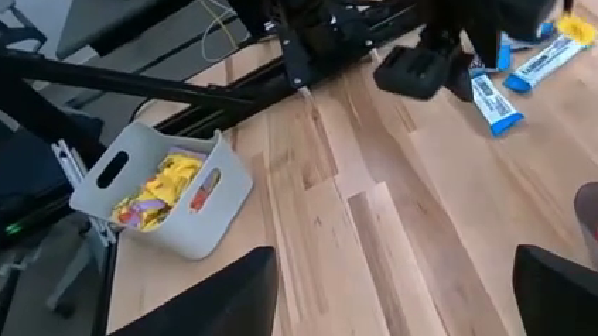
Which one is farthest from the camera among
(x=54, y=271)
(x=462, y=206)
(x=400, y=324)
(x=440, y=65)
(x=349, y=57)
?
(x=54, y=271)

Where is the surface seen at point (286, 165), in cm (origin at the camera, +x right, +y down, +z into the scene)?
(-1.4, -0.2, 56.8)

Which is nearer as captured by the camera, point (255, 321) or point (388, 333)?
point (255, 321)

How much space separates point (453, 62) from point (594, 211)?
15.2 cm

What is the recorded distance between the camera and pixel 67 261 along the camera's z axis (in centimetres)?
217.5

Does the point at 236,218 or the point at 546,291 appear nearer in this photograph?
the point at 546,291

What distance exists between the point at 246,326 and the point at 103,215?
574mm

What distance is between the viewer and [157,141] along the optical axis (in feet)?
2.094

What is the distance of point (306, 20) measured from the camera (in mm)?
594

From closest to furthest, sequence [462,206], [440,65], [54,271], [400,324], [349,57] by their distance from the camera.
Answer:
[440,65] < [400,324] < [462,206] < [349,57] < [54,271]

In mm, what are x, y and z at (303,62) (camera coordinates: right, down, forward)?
(8, -144, 638)

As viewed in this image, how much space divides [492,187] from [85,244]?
1.917 meters

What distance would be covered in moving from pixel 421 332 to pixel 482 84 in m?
0.271

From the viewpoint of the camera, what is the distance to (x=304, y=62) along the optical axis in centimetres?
63.7

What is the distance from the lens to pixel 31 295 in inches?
85.01

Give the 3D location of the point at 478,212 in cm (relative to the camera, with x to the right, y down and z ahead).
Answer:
(16.3, 4.0, 40.0)

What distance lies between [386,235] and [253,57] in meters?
0.438

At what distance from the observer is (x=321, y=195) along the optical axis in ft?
1.672

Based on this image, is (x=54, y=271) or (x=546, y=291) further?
(x=54, y=271)

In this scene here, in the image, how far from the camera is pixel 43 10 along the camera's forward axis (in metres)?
3.167

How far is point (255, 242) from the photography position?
51.5cm

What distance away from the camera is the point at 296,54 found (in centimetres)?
65.9

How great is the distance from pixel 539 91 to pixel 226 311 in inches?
18.25
